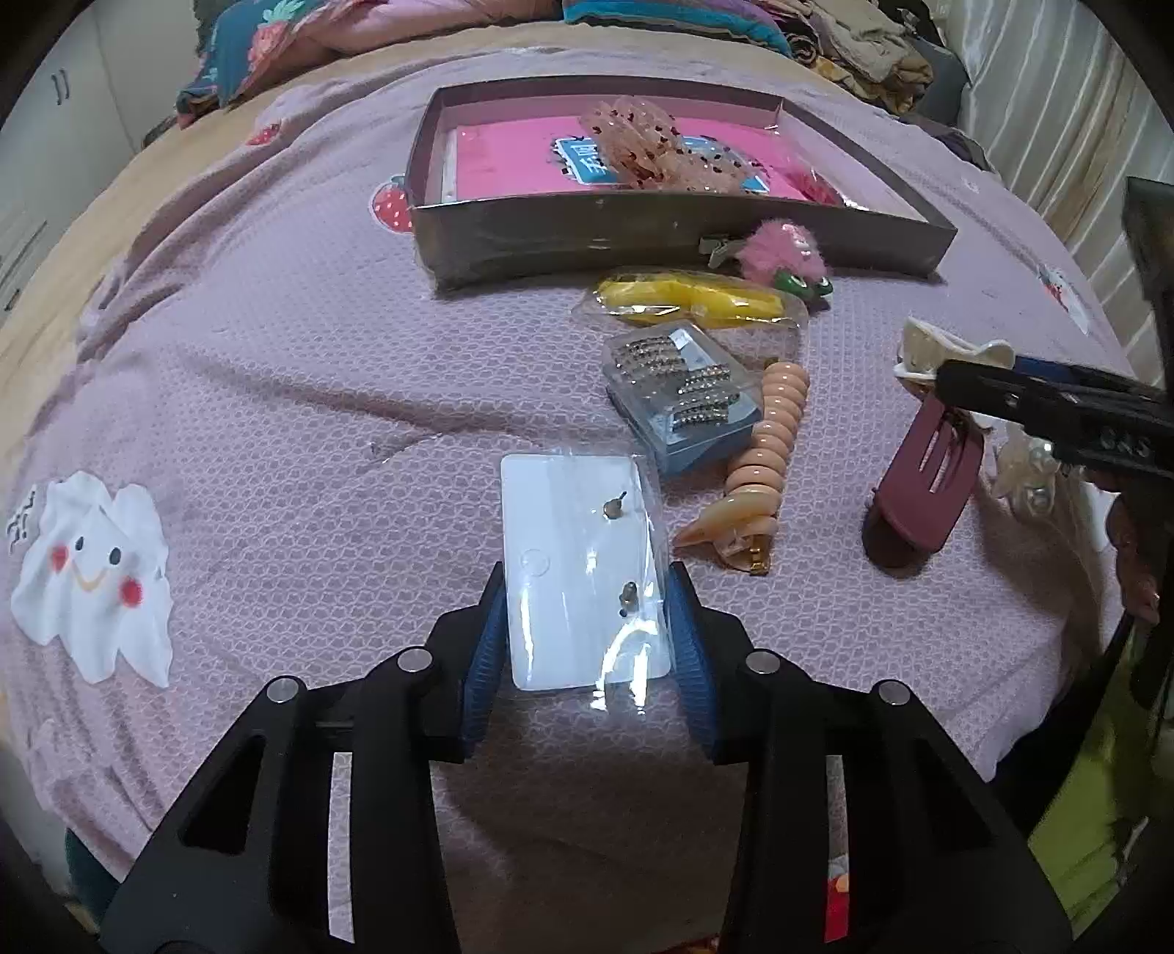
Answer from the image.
Input: How broad is the earring card in meters? Number only.
Output: 0.041
Input: Which is at less depth: the bed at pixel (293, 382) or the earring card?
Output: earring card
Input: How far would I have to move to get from the bed to the earring card at pixel (579, 573) in a straight line in meters? Number only.
Output: 0.127
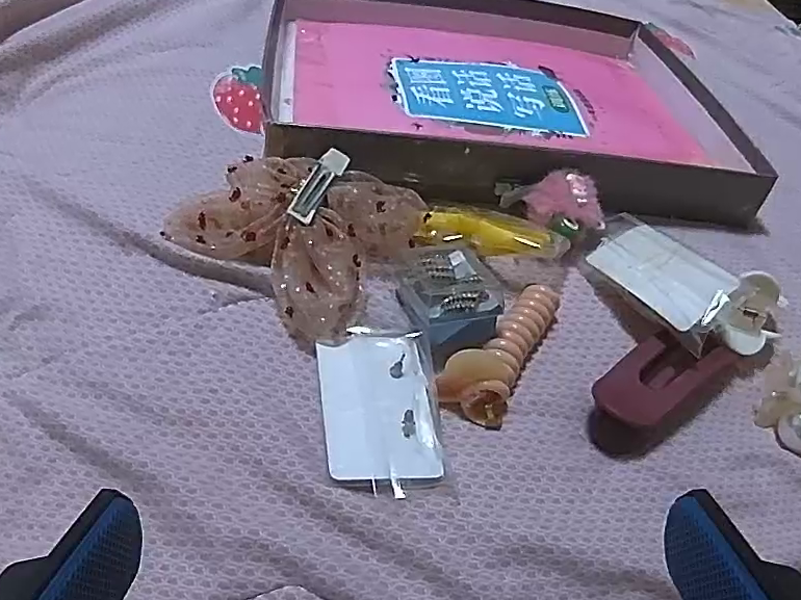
Input: How broad is the carded earrings in meters? Number only.
Output: 0.042
Input: Which is at less depth: the carded earrings or the shallow box?
Output: carded earrings
Input: How far would I have to move to get from the carded earrings at pixel (384, 416) to the shallow box at pixel (712, 151) in a straight line in meters? Number only.
Output: 0.326
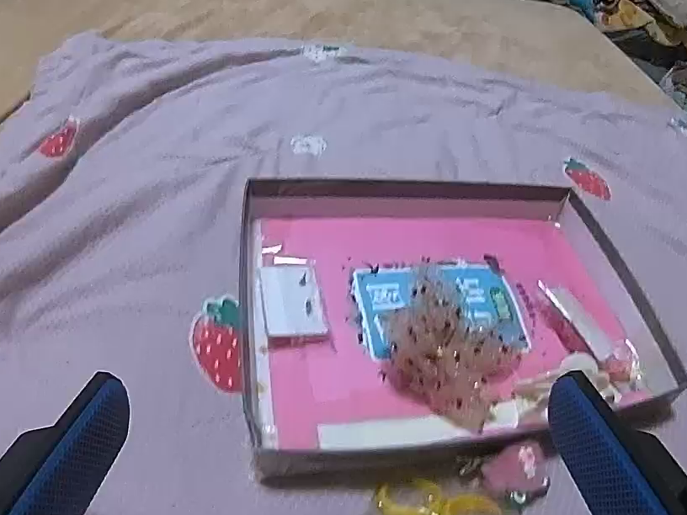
Input: Which is at less depth: the shallow box or the earring card?
Output: earring card
Input: How far would I have to move to get from the shallow box at pixel (425, 192) to the earring card at pixel (292, 301) in a straight line in meters? Number only.
Output: 0.161
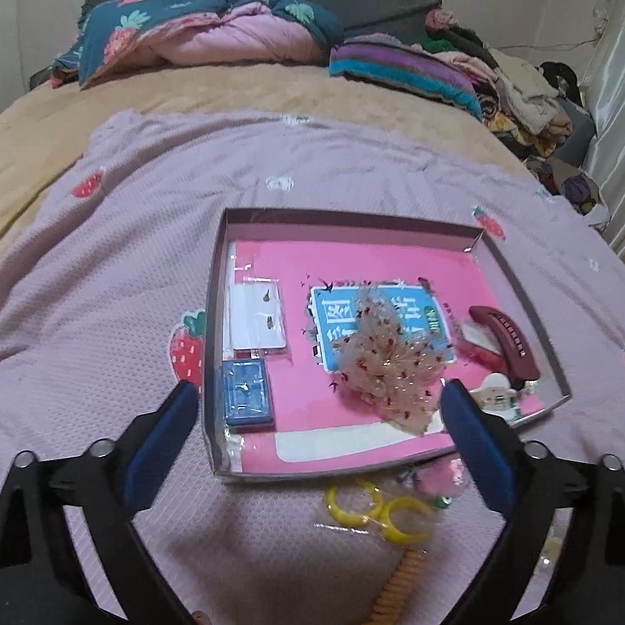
Input: Which is at less depth: the earring card or the shallow box tray?
Output: earring card
Input: How far would I have to move to get from the maroon hair clip at pixel (504, 334) to the beige tulle bow at pixel (386, 362) in a straight line in meters? Number only.
Output: 0.125
